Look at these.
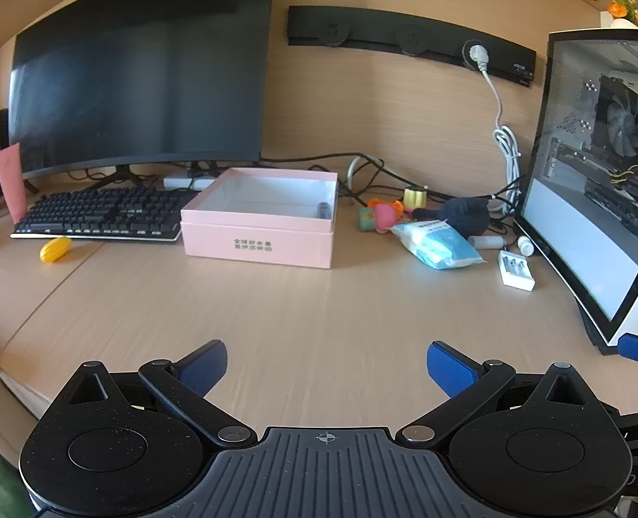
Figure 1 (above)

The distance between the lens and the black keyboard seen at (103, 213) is 17 inches.
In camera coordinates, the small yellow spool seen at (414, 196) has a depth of 22 inches.
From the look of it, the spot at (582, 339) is 12 inches from the camera.
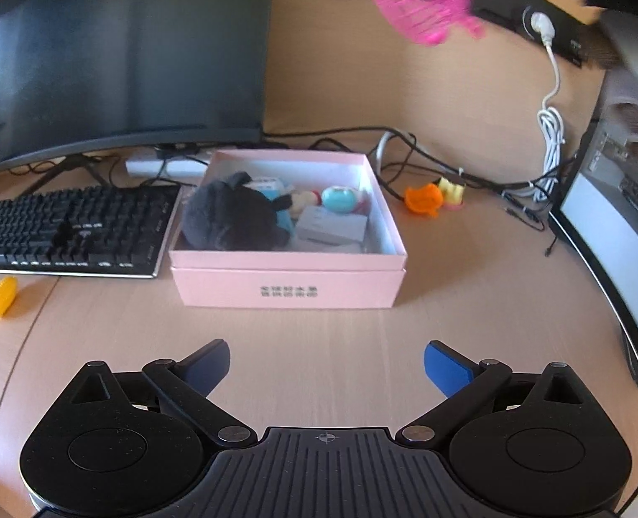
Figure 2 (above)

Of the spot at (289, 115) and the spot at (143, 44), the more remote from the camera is the spot at (289, 115).
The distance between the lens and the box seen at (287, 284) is 10 inches.
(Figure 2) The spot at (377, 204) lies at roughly 13 inches from the camera.
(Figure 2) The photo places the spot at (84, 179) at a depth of 16 inches.
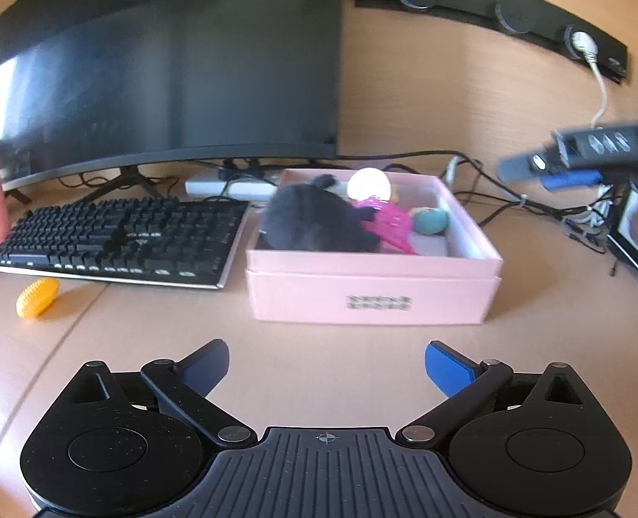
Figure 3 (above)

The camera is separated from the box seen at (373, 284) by 9 inches.
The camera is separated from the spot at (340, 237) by 9 inches.
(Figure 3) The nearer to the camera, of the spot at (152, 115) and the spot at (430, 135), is the spot at (152, 115).
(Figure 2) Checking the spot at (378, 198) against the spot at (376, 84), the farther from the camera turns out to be the spot at (376, 84).
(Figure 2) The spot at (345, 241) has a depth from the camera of 13 inches.
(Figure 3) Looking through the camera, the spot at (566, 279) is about 12 inches away.
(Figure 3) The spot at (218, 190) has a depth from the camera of 18 inches.
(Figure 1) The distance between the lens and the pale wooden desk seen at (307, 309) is 13 inches.
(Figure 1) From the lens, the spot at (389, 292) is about 14 inches away.
